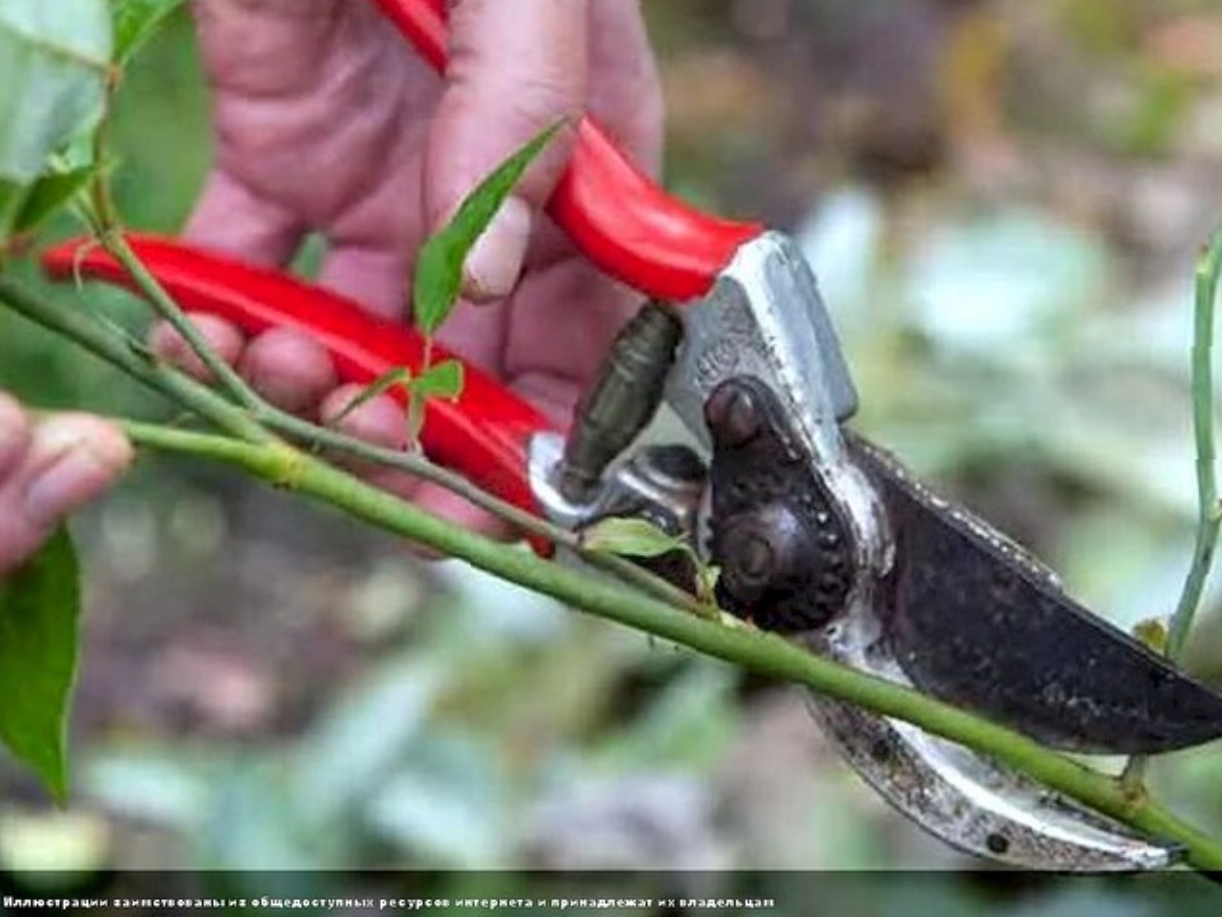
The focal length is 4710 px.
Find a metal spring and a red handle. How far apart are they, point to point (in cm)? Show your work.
Metal spring: at (621, 396), depth ≈ 68.8 cm
Red handle: at (417, 6), depth ≈ 73.0 cm
Offset across the image ≈ 6.6 cm
Depth offset = 73.0 - 68.8 = 4.2 cm
Straight-line distance = √(offset across the image² + depth offset²) = √(6.6² + 4.2²) = 7.8 cm
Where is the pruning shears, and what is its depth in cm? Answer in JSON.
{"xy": [736, 458], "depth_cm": 68.2}
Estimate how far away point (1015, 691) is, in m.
0.647
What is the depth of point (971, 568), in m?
0.655
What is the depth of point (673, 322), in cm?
68.6
